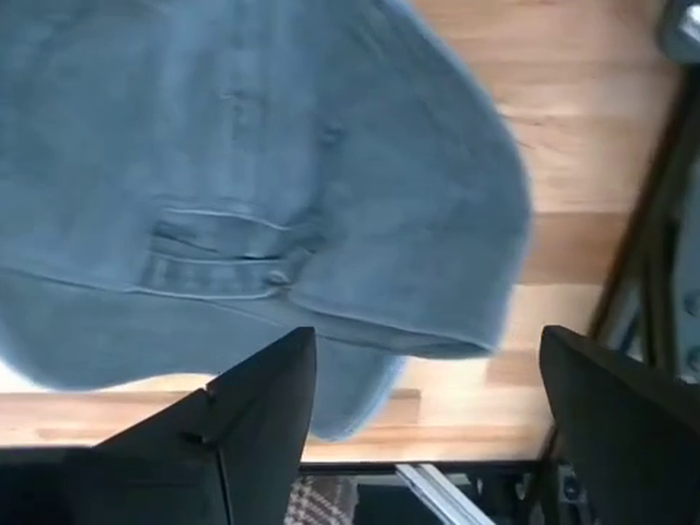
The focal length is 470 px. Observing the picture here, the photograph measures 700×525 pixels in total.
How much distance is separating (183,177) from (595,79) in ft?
0.523

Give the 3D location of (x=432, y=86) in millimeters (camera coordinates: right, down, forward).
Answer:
(29, -61, 163)

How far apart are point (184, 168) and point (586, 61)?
15.4 cm

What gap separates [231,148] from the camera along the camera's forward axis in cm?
18.2

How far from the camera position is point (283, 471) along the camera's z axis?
84mm

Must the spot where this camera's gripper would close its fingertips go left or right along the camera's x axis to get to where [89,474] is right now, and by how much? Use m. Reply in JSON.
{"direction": "left", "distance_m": 0.040}

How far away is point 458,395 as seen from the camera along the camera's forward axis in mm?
296

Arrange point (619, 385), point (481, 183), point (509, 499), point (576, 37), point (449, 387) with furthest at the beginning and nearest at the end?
1. point (509, 499)
2. point (449, 387)
3. point (481, 183)
4. point (576, 37)
5. point (619, 385)

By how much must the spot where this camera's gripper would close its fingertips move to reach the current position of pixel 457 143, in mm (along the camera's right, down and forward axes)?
(21, -64, 68)

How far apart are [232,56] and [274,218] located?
0.064m

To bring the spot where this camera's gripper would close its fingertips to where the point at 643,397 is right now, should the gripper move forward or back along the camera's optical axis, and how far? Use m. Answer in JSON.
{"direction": "back", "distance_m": 0.041}

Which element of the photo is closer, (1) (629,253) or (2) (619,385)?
(2) (619,385)

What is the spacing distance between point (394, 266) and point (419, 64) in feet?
0.272

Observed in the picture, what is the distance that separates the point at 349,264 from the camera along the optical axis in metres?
0.206

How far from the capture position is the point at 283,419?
8.3cm

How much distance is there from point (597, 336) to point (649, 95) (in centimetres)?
13.0

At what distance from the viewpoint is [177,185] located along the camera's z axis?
0.630 ft

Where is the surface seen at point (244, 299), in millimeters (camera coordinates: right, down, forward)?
(-47, 17, 217)

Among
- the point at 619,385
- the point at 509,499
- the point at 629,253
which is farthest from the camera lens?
the point at 509,499

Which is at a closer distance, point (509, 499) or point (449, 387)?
point (449, 387)

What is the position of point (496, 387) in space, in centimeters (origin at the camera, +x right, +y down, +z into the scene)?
(9.2, 7.8, 28.8)

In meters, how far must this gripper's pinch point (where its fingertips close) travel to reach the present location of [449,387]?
0.197

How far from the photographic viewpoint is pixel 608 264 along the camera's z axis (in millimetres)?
218

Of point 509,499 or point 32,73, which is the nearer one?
point 32,73

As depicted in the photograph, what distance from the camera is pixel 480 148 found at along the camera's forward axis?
0.577ft

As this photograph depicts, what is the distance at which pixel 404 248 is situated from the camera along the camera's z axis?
0.203m

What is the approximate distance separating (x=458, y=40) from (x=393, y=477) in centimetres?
31.8
